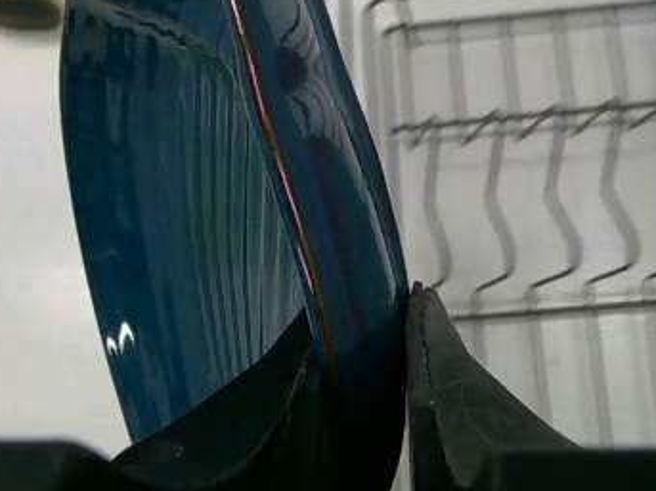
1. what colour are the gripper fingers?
The gripper fingers are black or very dark grey.
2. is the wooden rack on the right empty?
The rack on the right is made of metal wire, not wood, and no dishes are visible in the part that's in view.
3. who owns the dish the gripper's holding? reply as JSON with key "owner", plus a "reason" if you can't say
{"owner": null, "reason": "the photo doesn't show who owns it"}
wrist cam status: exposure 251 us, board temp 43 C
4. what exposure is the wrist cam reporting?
The wrist cam is reporting an exposure of 251 us.
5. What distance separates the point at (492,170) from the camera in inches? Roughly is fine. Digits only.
17
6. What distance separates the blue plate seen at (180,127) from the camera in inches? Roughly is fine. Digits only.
7
